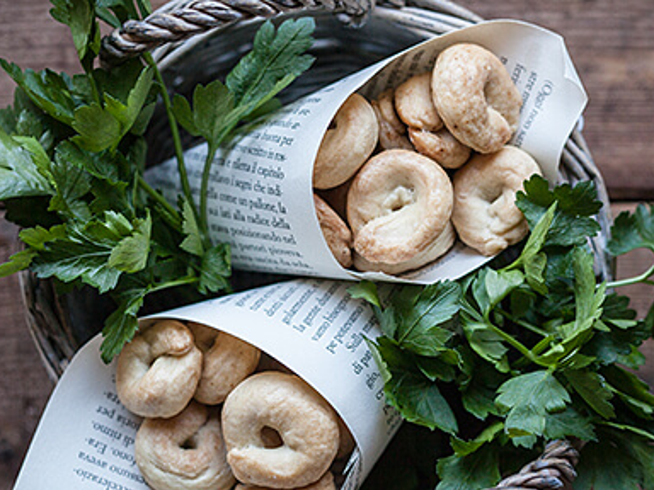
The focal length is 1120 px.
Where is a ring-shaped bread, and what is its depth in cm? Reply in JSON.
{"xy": [397, 206], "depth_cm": 43.3}
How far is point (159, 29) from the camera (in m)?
0.399
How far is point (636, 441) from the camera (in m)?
0.418
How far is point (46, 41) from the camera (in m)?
0.512
